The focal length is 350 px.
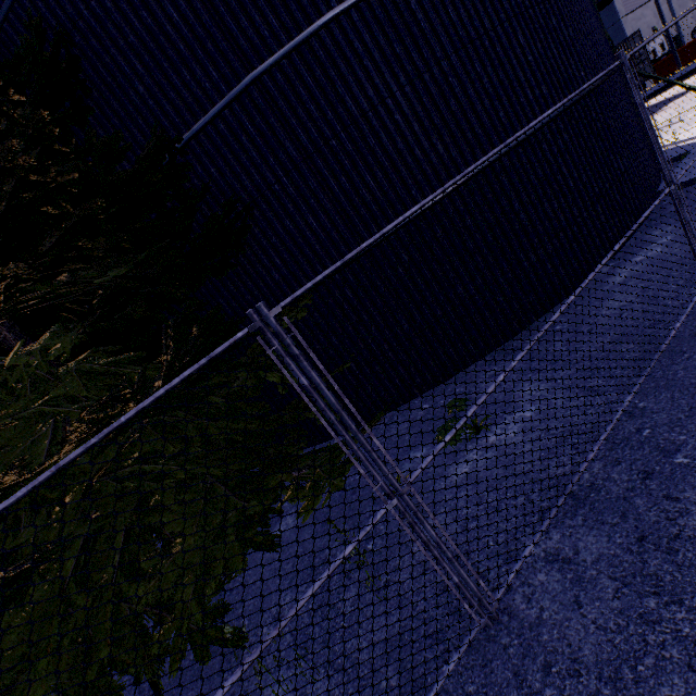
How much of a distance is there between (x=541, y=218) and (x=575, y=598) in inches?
234

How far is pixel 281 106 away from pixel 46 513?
6.13m

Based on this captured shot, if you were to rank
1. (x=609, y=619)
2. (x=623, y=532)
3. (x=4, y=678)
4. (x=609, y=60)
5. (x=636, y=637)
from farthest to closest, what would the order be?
(x=609, y=60)
(x=4, y=678)
(x=623, y=532)
(x=609, y=619)
(x=636, y=637)

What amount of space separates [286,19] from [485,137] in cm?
361

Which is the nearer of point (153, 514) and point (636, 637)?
point (636, 637)

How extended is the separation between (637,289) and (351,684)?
6.53 m

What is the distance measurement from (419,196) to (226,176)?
10.7 ft

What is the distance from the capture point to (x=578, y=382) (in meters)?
4.62

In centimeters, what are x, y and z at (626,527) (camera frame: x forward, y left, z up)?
(287, -230, -149)

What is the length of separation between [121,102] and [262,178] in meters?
2.57

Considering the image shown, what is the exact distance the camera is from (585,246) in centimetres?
673

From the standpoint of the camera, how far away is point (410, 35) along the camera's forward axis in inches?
216

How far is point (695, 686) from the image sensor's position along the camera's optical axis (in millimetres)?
2004

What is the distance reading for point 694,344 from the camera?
4016mm

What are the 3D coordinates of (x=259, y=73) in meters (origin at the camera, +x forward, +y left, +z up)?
(5.34, 1.36, 4.21)

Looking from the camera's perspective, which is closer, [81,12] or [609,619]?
[609,619]

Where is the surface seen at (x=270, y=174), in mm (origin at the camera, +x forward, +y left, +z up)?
(5801, 1296, 2891)

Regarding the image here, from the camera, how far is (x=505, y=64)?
595 cm

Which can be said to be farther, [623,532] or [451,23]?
[451,23]

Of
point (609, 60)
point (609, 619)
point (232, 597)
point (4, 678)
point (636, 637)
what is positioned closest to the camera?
point (636, 637)

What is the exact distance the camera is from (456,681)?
269 cm

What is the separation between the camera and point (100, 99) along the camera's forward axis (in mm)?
5746

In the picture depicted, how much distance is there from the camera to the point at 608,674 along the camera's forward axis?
224 centimetres
